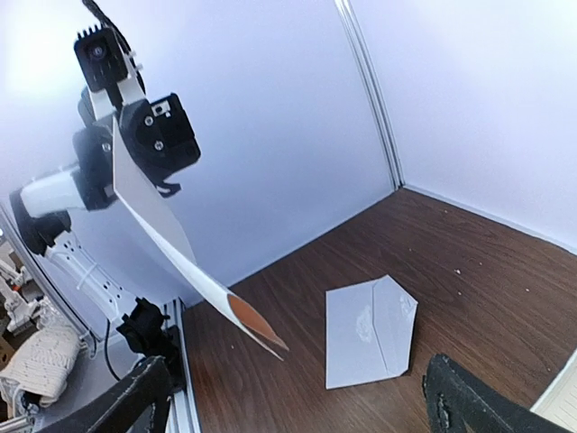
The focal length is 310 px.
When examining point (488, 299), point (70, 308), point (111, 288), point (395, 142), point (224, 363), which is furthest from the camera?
point (395, 142)

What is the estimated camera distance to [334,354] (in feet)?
1.497

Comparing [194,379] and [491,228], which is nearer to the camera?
[194,379]

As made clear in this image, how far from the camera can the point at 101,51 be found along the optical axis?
0.186m

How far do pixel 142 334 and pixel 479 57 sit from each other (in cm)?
80.7

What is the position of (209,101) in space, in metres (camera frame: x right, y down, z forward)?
(-0.189, -0.256, 0.647)

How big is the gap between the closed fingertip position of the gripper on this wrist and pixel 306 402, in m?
0.378

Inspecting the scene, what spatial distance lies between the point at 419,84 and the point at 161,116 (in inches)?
24.30

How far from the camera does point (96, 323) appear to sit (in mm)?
683

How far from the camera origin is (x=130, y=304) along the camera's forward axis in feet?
1.613

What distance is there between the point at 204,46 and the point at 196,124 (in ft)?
0.599

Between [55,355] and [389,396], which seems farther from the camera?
[55,355]

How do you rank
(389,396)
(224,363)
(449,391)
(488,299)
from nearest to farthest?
(449,391) → (389,396) → (488,299) → (224,363)

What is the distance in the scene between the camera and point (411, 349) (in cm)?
41.0

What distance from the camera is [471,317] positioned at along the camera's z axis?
407mm

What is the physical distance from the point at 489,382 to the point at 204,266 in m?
0.671

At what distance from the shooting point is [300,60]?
0.700 m

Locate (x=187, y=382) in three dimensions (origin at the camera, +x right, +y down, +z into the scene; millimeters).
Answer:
(-201, 318, 499)

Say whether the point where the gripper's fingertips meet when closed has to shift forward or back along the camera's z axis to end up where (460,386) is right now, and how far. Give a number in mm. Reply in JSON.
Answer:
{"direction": "back", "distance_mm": 23}

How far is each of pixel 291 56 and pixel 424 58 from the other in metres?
0.318

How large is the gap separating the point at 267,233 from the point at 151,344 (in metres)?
0.408

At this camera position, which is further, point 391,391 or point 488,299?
point 488,299

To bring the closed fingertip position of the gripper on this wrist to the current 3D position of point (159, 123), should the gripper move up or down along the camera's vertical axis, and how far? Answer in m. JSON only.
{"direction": "up", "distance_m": 0.133}

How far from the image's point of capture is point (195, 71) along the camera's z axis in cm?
61.4

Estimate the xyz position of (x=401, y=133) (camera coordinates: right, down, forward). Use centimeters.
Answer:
(30.3, -22.4, 79.6)

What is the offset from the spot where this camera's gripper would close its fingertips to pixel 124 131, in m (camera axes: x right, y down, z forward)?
(-0.122, -0.114, 0.100)

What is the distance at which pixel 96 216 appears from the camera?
624 millimetres
